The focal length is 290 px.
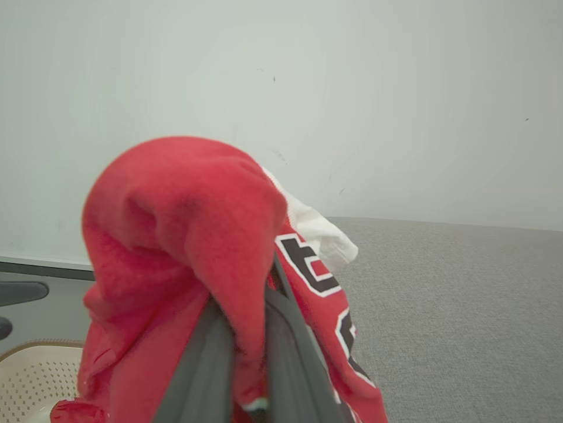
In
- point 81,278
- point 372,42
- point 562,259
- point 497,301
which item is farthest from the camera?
point 81,278

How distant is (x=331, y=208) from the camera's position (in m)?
0.72

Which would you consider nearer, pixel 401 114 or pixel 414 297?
pixel 414 297

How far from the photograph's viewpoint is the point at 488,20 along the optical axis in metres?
0.55

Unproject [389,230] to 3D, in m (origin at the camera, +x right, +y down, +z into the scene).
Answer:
(0.182, 0.033, 0.510)

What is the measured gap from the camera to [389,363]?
0.905 feet

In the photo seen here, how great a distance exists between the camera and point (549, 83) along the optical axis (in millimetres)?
590

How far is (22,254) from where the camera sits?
794mm

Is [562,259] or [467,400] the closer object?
[467,400]

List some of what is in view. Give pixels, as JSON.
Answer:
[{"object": "red clothing", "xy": [175, 217]}]

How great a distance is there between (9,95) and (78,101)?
0.17m

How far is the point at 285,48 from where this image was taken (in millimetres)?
568

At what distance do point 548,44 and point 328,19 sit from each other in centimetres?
42.5

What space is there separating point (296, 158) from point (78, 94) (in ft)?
1.69

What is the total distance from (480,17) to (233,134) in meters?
0.52

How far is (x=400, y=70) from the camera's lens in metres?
0.59

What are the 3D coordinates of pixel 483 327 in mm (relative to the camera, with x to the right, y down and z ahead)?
(209, 120, 312)

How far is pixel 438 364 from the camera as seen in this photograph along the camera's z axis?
27.4cm
